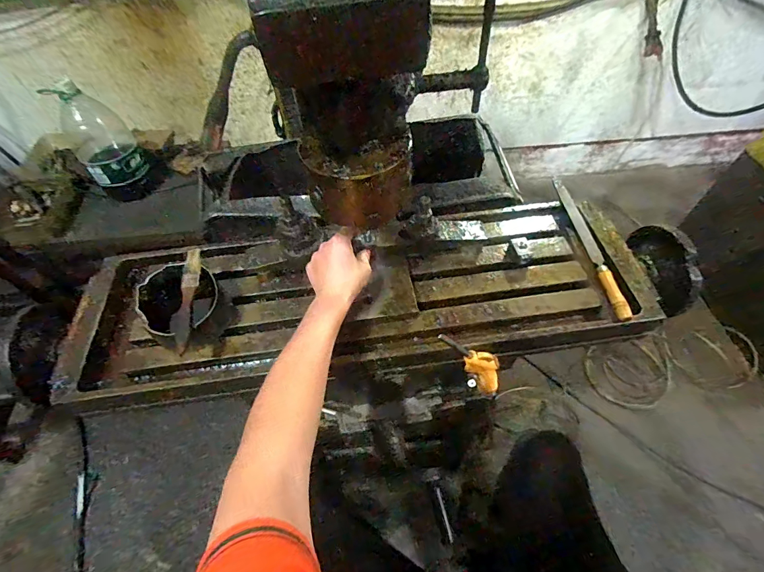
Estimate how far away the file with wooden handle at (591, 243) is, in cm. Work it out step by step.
Edge pixels: (557, 179), (627, 320)
Actual size ~ 24.2 cm
Apparent size = sqrt((627 - 557)**2 + (320 - 179)**2) = 157 px
Focal length ~ 380 px
Depth = focal length * actual size / apparent size = 380 * 24.2 / 157 = 58.6 cm
